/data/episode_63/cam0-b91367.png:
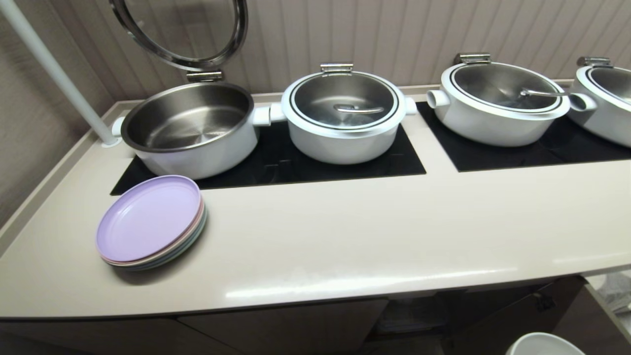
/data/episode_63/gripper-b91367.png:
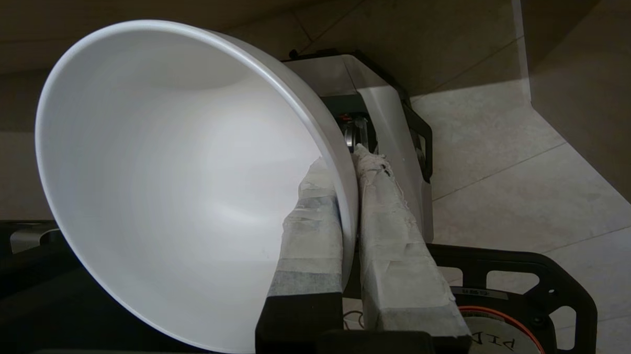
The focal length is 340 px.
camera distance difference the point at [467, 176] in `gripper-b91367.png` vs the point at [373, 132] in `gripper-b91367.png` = 17.5 centimeters.
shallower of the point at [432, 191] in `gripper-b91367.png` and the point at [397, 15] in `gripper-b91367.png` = The point at [397, 15] in `gripper-b91367.png`.
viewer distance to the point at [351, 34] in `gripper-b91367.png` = 91.3 centimeters.
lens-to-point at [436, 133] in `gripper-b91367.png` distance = 97.3 centimeters.
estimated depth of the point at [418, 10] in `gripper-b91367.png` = 84.4 centimeters.
